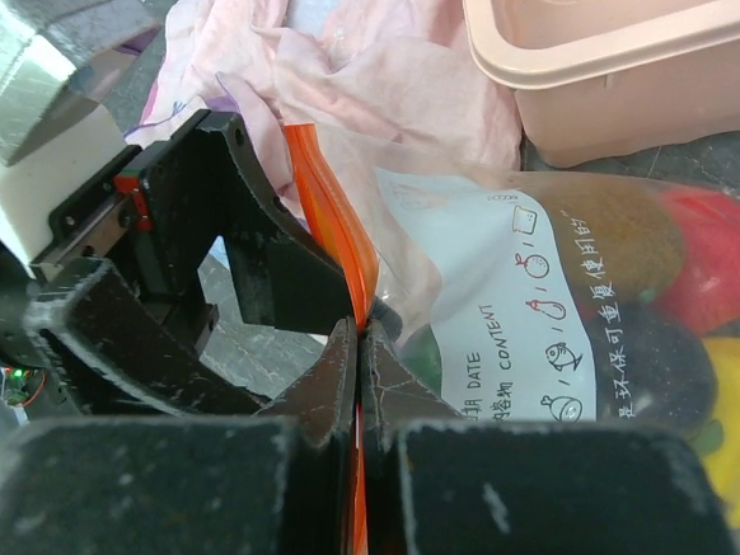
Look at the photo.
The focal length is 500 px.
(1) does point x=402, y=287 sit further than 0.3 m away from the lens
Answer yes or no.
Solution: No.
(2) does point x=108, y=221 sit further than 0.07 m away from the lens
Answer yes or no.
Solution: Yes.
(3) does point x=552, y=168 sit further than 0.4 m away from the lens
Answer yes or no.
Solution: No.
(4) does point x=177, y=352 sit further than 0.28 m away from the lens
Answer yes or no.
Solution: No.
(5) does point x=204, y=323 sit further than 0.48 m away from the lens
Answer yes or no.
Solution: No.
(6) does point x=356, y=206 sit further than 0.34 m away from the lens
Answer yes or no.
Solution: No.
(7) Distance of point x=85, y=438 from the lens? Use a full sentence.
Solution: From the viewpoint of this photo, point x=85, y=438 is 0.033 m away.
